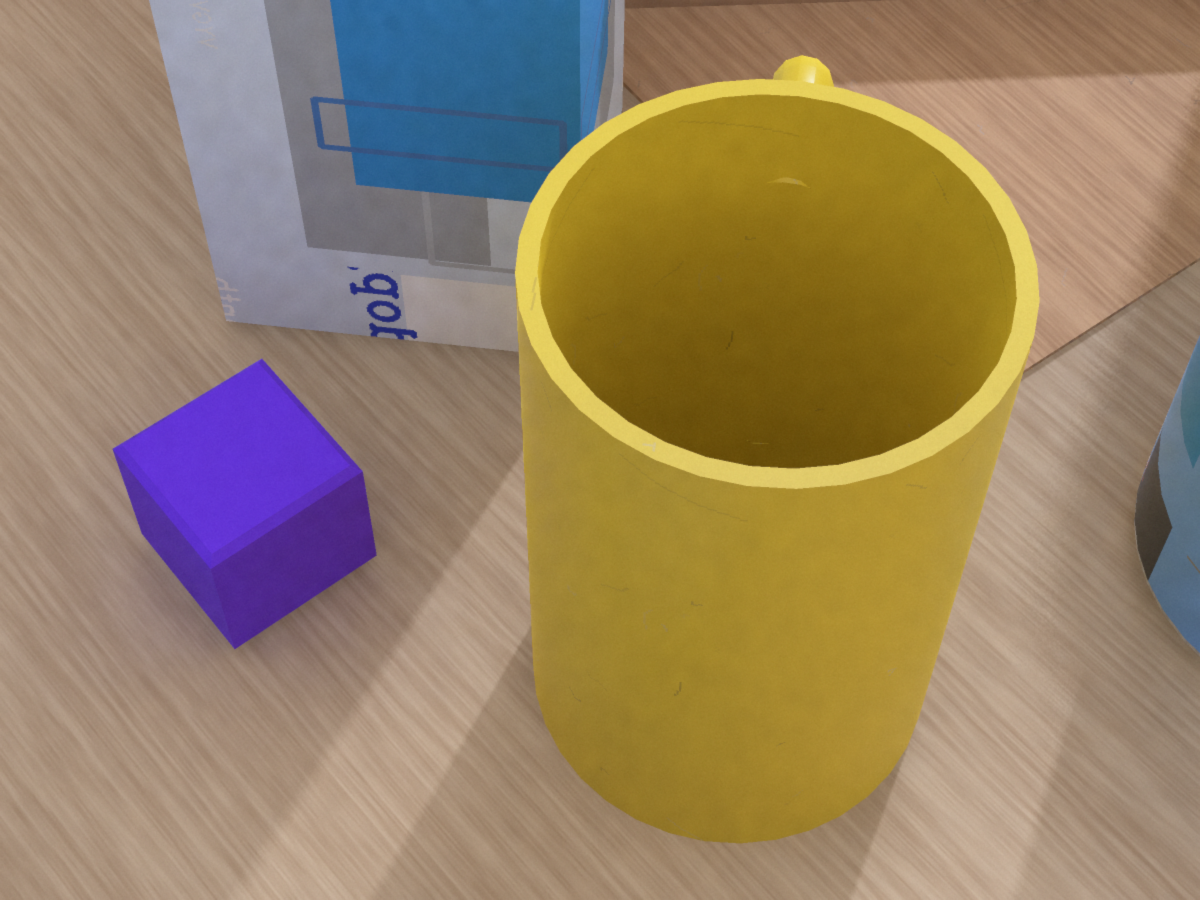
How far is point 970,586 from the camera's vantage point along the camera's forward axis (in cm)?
37.3

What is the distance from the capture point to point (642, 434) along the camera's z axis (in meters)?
0.257

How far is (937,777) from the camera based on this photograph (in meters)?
0.352

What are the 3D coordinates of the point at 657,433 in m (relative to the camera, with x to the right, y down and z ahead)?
(0.010, -0.003, 0.356)

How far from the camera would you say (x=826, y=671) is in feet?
0.971

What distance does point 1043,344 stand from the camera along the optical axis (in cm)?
40.3

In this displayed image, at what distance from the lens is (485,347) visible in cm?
40.1

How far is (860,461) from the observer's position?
0.836 feet

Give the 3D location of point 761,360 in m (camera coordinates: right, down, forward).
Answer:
(0.027, -0.015, 0.342)

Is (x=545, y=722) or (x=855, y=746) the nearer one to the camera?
(x=855, y=746)

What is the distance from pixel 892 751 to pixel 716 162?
10.7 cm

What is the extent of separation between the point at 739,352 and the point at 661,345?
0.015 metres

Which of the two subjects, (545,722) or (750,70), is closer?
(545,722)

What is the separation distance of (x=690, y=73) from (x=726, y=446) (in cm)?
11.4

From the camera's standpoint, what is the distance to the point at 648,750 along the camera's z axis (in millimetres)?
323

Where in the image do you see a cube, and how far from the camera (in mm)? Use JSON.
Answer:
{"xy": [248, 501], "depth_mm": 345}

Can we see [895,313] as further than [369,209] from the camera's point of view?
No

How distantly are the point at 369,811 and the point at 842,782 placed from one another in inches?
3.18
